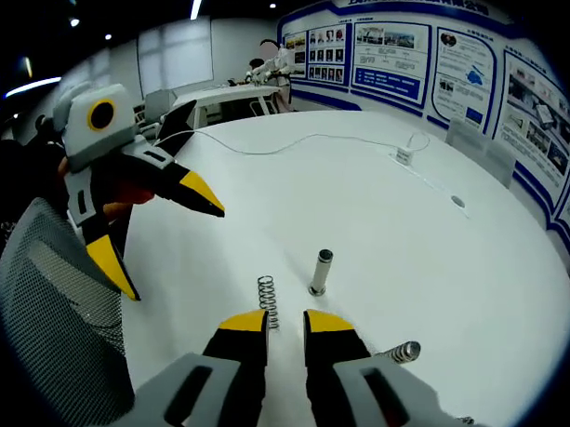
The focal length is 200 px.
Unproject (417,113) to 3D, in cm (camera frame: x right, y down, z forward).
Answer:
(149.5, -114.1, 163.1)

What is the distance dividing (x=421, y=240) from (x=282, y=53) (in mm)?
2618

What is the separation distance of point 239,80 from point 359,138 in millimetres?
4210

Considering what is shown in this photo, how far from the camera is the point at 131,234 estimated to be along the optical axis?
23.0 cm

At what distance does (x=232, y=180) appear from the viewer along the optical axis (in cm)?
33.5

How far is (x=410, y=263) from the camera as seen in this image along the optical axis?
199 mm

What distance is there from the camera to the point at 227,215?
0.26 meters

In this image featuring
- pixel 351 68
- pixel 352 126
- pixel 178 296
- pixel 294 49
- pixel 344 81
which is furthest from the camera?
pixel 294 49

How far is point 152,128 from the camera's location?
1749 mm

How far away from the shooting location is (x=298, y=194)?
0.30 metres

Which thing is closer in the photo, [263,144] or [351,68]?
[263,144]

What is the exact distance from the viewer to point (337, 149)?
444 mm

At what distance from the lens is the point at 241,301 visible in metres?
0.17

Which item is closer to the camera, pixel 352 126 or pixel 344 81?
pixel 352 126

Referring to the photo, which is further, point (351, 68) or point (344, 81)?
point (344, 81)

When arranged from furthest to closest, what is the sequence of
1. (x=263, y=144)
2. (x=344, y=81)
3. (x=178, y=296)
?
(x=344, y=81) → (x=263, y=144) → (x=178, y=296)

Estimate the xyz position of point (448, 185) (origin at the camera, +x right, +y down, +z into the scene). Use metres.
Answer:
(0.399, -0.072, 0.352)

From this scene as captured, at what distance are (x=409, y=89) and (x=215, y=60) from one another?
3728mm

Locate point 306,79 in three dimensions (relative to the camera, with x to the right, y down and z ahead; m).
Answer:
(0.402, -2.596, 3.140)

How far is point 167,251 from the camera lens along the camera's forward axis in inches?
8.34

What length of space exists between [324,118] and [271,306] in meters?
0.70

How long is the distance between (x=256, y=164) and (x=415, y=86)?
2.29 meters

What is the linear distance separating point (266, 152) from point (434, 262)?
387 mm
